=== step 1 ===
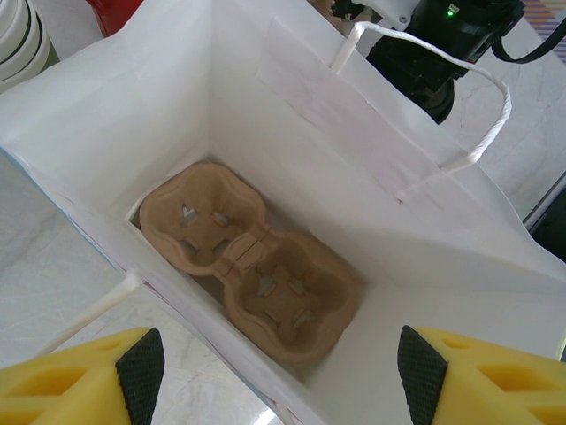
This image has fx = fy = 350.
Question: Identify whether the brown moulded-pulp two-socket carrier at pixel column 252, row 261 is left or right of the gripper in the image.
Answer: left

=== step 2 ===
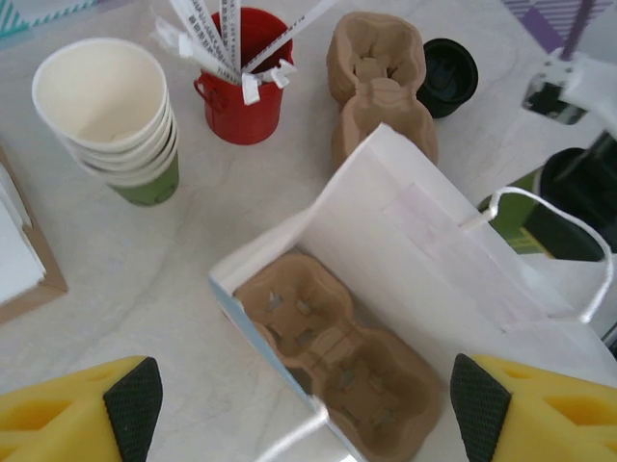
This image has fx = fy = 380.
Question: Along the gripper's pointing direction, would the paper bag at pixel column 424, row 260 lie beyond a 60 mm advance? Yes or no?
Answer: yes

